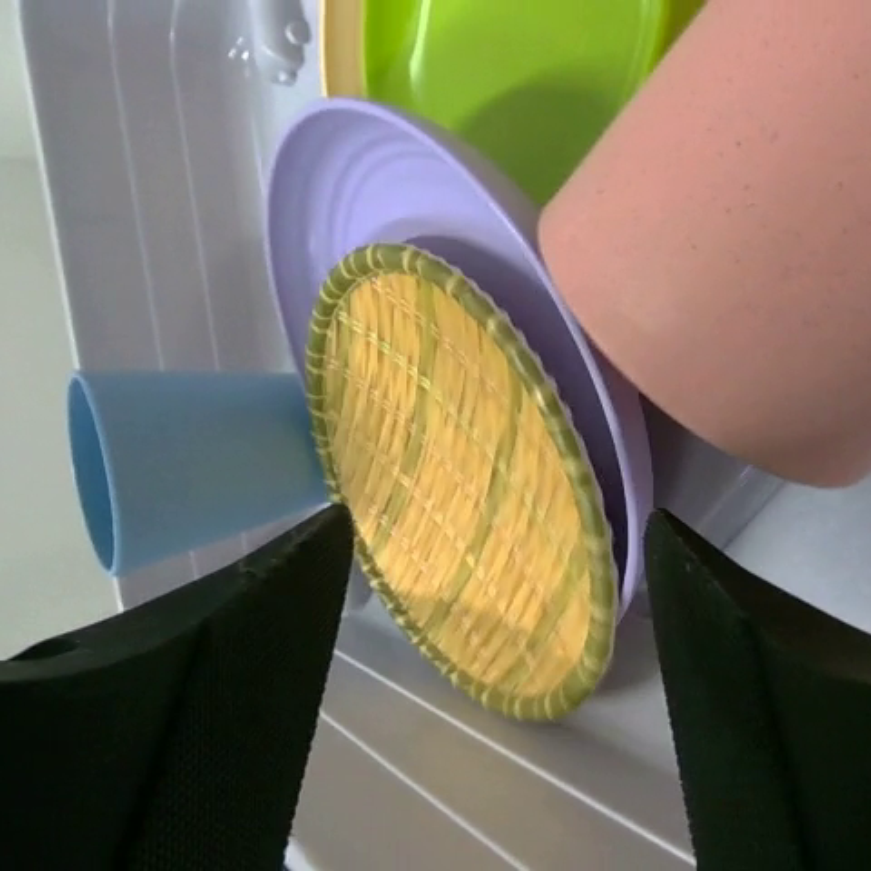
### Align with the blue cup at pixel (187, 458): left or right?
left

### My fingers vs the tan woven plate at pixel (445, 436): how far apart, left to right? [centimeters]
left by 2.3cm

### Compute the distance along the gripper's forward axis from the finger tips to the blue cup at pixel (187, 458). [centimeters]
approximately 9.1cm

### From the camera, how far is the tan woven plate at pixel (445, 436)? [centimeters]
approximately 25.6cm

